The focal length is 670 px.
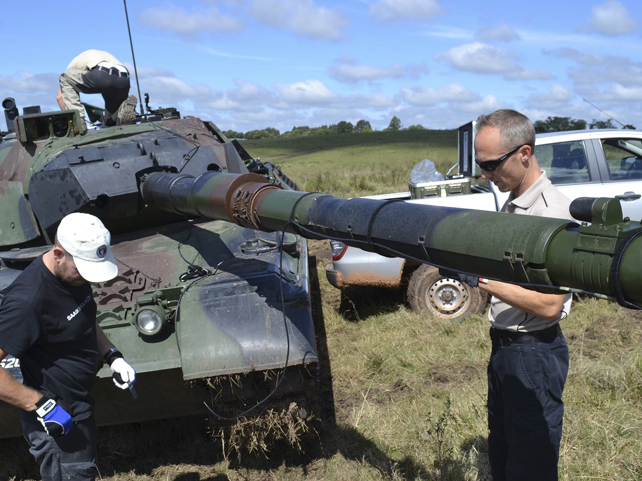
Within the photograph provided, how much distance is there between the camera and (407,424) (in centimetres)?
484

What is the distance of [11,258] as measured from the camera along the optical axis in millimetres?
4876

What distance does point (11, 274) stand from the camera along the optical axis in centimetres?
481

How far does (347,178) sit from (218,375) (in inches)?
582

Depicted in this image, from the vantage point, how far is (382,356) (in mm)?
6259

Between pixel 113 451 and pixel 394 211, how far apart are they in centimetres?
351

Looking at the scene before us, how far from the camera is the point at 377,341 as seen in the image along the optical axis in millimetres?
6622

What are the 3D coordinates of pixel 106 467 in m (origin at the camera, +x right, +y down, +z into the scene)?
(-1.60, 1.70, 4.92)

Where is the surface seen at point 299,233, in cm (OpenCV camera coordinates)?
(-10, -3, 312)

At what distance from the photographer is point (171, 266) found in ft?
15.3

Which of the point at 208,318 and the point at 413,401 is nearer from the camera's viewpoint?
the point at 208,318

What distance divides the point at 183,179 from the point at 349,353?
9.42ft

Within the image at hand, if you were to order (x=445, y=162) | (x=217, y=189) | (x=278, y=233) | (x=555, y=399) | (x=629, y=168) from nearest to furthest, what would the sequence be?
(x=555, y=399), (x=217, y=189), (x=278, y=233), (x=629, y=168), (x=445, y=162)

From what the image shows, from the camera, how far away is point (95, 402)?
4.19 meters

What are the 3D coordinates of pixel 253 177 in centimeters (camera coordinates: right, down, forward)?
(-37, -35, 370)

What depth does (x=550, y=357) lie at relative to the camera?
2.85 m

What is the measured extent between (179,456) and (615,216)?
3990mm

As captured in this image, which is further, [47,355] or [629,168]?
[629,168]

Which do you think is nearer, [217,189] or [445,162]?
[217,189]

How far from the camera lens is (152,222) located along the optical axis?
5600 millimetres

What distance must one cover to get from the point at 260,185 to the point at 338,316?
13.9 feet

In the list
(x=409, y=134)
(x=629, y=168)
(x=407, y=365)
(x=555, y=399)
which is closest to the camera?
(x=555, y=399)

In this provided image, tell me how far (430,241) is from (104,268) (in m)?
1.56
